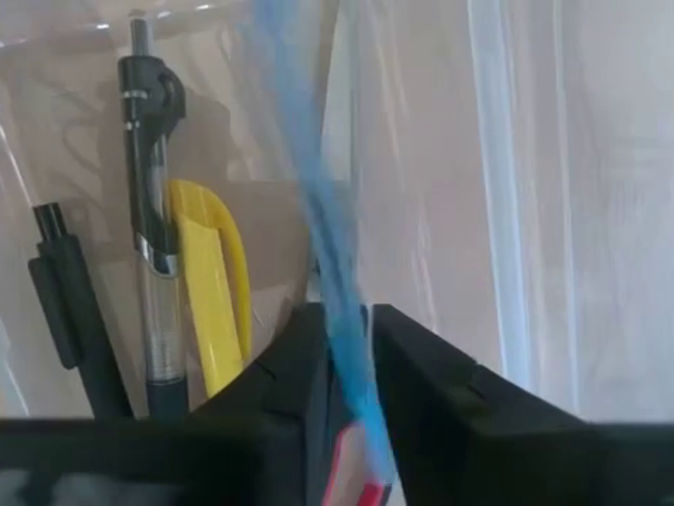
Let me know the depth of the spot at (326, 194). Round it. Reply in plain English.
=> The spot at (326, 194) lies at roughly 14 cm from the camera.
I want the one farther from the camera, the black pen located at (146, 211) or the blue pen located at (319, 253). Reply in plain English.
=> Of the pair the black pen located at (146, 211) and the blue pen located at (319, 253), the one farther out is the blue pen.
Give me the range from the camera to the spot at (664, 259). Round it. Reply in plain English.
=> The camera is separated from the spot at (664, 259) by 20 cm.
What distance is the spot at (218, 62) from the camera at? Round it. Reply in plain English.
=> The spot at (218, 62) has a depth from the camera of 12 cm.
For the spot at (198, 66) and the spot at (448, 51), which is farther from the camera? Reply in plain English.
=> In terms of distance to the camera, between the spot at (198, 66) and the spot at (448, 51) the larger belongs to the spot at (448, 51).
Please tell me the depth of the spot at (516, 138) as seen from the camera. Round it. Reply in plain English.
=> The spot at (516, 138) appears at a camera distance of 16 cm.
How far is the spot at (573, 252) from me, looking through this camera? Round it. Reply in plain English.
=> The distance from the camera to the spot at (573, 252) is 18 cm.
